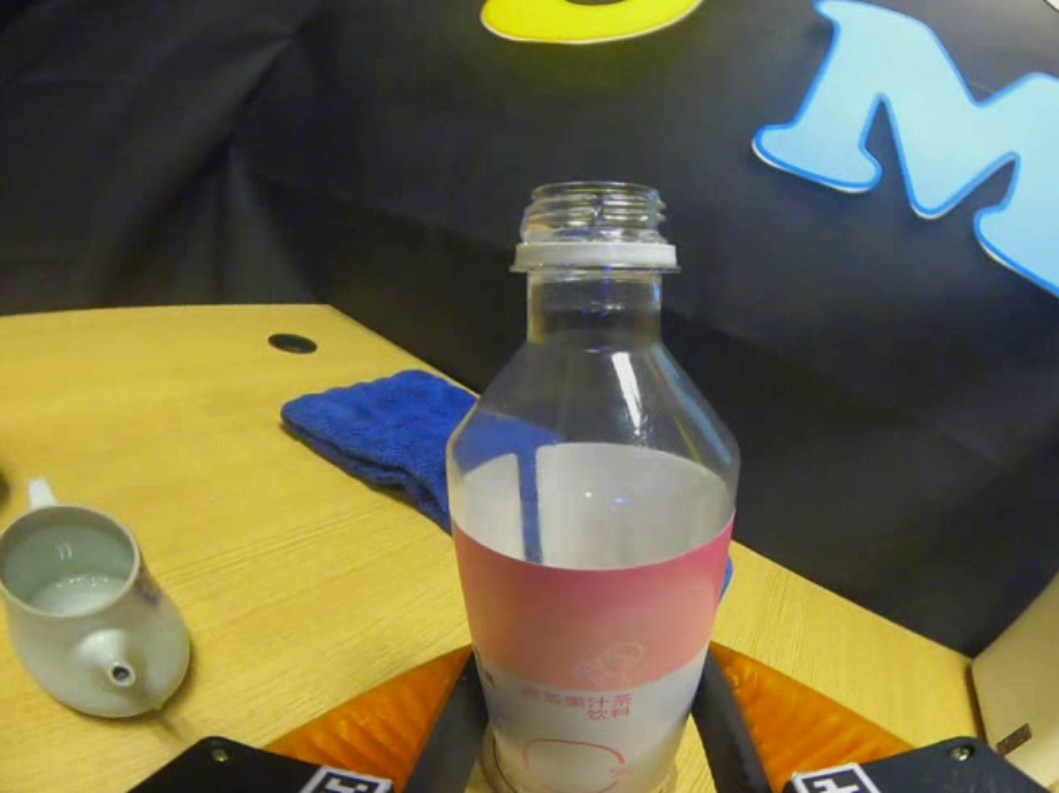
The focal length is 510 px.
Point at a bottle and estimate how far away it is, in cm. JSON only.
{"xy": [593, 458], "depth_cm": 8.8}
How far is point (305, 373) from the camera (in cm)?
47.9
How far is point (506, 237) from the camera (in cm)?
50.7
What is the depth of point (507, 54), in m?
0.438
